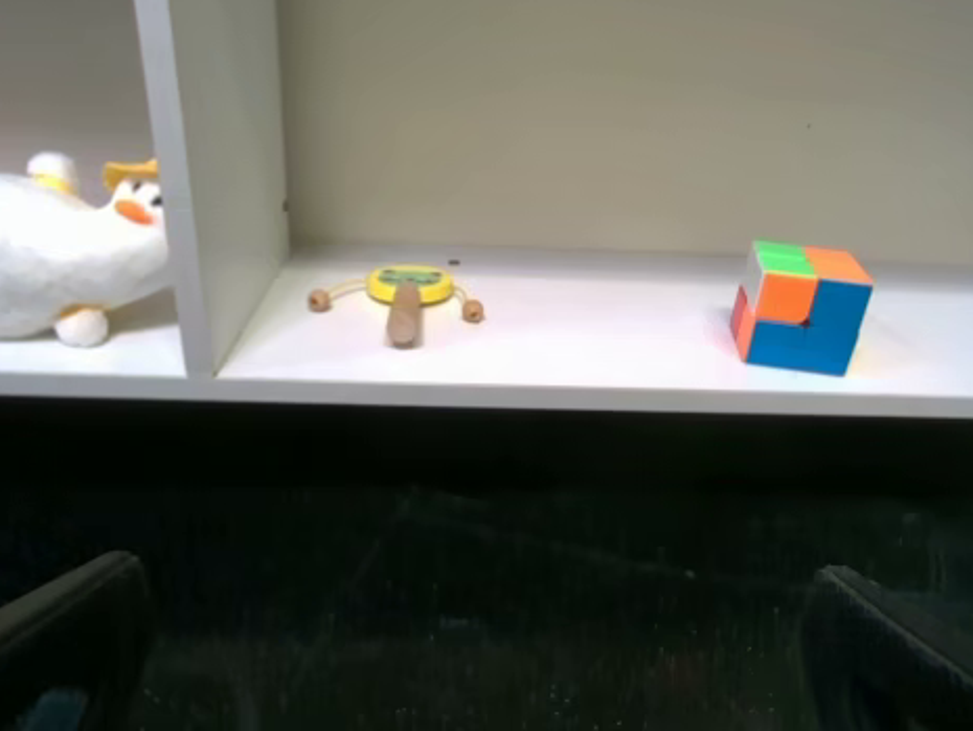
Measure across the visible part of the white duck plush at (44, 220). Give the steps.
True size ≈ 8.6 cm
Edges: (44, 153), (44, 329)
Apparent size = 329 - 153 = 176 px
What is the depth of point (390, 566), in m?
0.325
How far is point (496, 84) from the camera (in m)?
0.428
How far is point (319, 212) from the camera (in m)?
0.459
